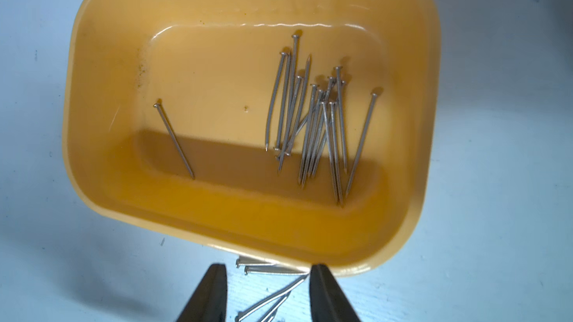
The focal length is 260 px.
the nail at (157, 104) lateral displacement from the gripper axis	left 10 cm
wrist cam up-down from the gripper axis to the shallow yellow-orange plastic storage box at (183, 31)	up 5 cm
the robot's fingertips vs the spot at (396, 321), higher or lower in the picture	higher
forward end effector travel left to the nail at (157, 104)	16 cm
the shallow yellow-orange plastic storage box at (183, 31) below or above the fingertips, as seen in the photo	above
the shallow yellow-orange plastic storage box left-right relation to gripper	left
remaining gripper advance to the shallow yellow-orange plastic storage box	19 cm
